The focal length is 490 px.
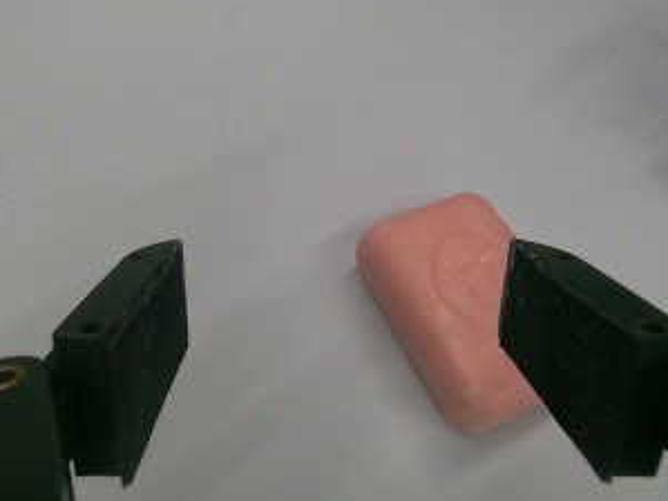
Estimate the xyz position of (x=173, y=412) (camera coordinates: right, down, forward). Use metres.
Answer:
(-0.054, 0.054, 0.159)

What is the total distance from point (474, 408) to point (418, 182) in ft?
0.36

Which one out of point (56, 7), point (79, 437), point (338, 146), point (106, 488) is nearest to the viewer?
point (79, 437)

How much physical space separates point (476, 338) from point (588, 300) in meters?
0.08

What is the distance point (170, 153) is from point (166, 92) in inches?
1.64

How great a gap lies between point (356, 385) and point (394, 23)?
218 mm

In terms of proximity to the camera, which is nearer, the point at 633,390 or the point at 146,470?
the point at 633,390

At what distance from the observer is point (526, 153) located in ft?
0.80

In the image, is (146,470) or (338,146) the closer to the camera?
(146,470)

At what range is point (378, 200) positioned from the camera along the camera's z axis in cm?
21.7

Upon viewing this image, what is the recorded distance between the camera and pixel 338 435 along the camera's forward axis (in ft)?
0.53

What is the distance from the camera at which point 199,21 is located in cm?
27.1

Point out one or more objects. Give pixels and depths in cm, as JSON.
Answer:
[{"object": "bar", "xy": [450, 300], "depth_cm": 16.3}]

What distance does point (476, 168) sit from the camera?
0.768 ft

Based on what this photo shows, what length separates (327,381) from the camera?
0.564 ft

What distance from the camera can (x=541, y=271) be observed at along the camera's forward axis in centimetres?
8.9

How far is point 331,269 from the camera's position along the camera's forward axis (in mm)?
196

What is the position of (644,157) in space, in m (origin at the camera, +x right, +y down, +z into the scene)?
(0.152, -0.046, 0.251)
